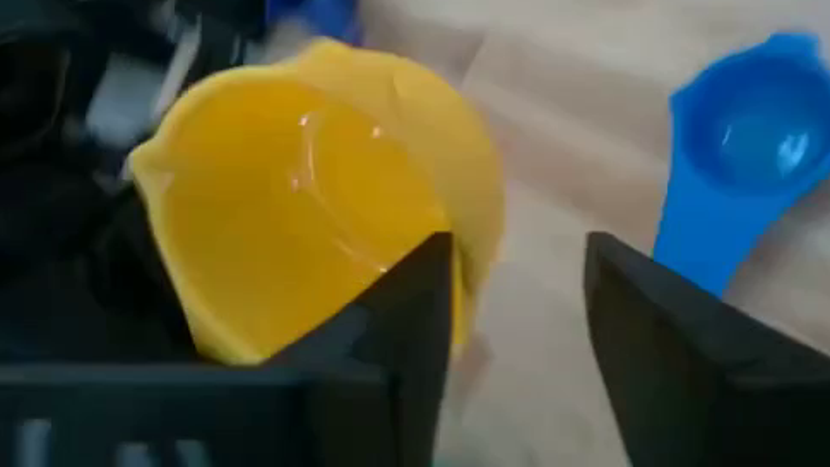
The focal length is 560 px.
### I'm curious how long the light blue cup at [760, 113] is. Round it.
4 inches end to end.

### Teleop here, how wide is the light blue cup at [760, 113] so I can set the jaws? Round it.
3 inches, roughly.

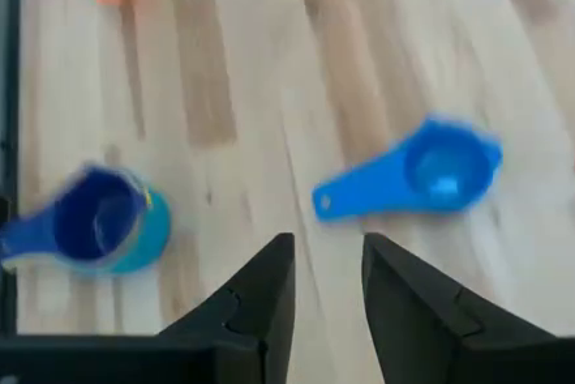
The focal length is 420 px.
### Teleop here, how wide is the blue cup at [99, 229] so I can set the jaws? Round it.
4 inches, roughly.

